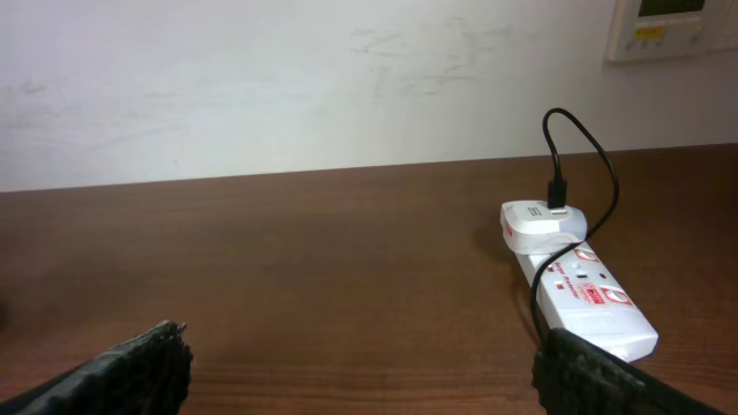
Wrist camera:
The real-world distance between pixel <716, 133> and pixel <308, 249> is approximately 65.8 centimeters.
In terms of distance to the camera, between pixel <183, 112> and pixel <607, 277> the larger belongs to pixel <183, 112>.
Comparing how far pixel <414, 287> and pixel <30, 205> are from the camera, the nearer is pixel <414, 287>.
The z-distance from the camera to pixel <683, 158> is 56.3 centimeters.
The image puts pixel <716, 133> at a depth of 58.4 centimeters.
